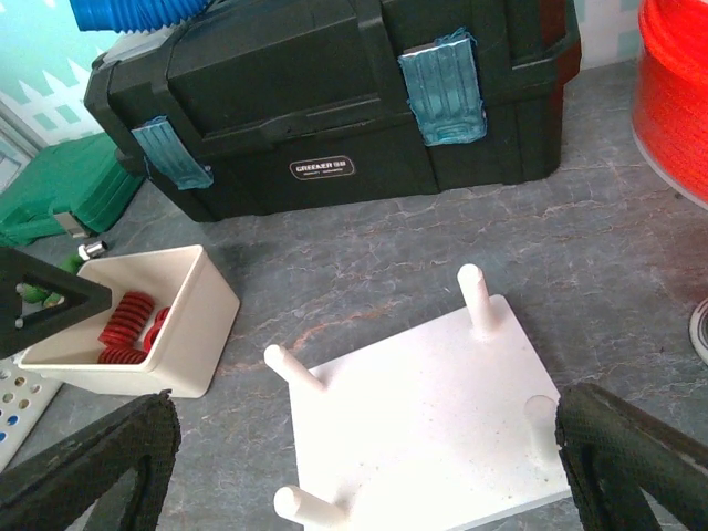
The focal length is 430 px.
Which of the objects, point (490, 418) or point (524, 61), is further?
point (524, 61)

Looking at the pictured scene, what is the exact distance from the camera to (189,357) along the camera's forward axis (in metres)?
0.316

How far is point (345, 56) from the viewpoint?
0.270m

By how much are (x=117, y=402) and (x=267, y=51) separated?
0.306m

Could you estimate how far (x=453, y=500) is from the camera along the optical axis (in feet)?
0.708

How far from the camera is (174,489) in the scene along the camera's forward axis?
29.4cm

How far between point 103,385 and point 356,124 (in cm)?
28.4

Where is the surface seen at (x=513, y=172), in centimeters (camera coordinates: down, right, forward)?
(-7.1, 12.7, 33.4)

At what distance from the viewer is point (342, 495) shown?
0.237 metres

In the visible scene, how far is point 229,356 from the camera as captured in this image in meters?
0.349

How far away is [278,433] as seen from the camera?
29.1cm

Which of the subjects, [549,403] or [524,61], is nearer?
[549,403]

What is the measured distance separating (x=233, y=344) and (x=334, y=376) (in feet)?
0.369

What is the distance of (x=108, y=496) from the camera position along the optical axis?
8.2cm

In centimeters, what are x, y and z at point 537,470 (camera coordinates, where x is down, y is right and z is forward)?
(10.2, 9.2, 21.0)

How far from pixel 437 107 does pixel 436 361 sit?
0.161 m

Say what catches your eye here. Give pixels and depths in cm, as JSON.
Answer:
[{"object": "white peg plate", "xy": [431, 409], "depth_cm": 24.8}, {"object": "black toolbox", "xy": [332, 111], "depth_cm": 30.0}]

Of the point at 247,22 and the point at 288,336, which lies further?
the point at 288,336
